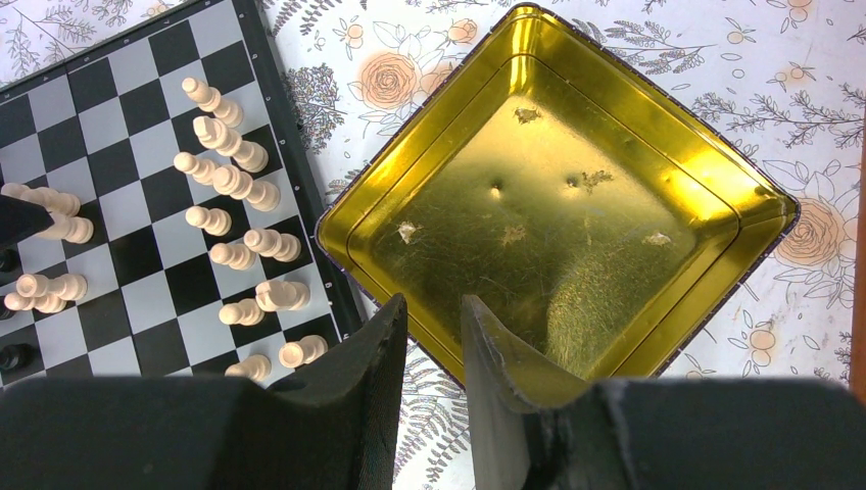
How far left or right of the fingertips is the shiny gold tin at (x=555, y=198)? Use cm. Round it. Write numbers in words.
seven centimetres right
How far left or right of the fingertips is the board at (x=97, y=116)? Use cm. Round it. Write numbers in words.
twenty-three centimetres left
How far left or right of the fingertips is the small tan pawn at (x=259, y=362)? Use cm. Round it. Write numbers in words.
ten centimetres left
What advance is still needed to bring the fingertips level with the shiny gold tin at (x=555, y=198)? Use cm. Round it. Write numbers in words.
eleven centimetres
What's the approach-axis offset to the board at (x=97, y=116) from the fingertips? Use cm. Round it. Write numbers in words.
eighteen centimetres
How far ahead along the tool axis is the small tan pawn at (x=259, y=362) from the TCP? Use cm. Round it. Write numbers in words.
three centimetres
